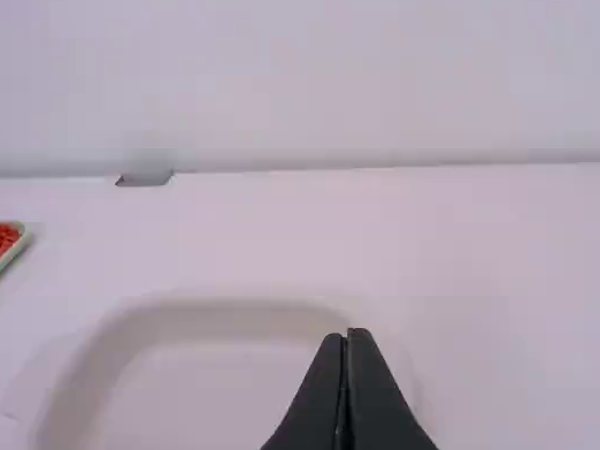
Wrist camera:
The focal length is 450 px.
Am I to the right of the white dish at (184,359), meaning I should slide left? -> yes
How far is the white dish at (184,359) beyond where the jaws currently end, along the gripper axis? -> 0.170 m
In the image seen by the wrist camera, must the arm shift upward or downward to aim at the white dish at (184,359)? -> down
